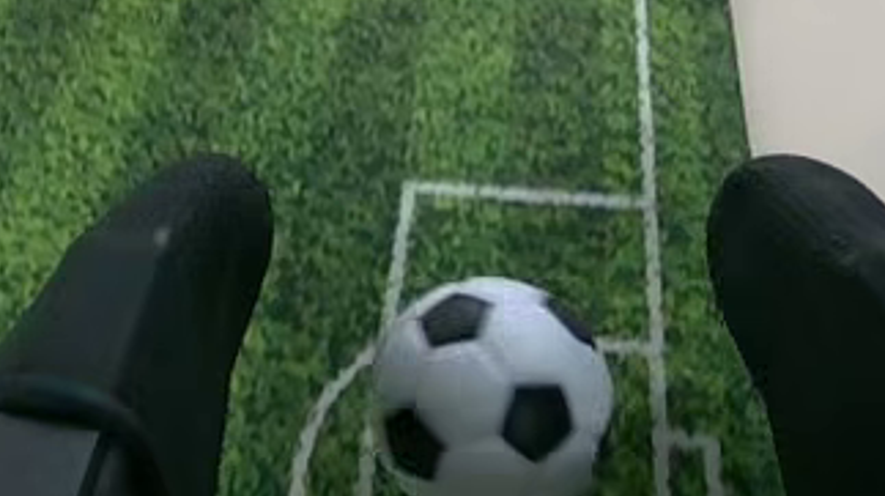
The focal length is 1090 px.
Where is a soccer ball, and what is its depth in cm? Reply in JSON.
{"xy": [491, 379], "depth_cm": 9.5}
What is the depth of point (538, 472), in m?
0.095
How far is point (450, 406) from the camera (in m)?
0.095
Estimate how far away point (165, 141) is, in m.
0.140
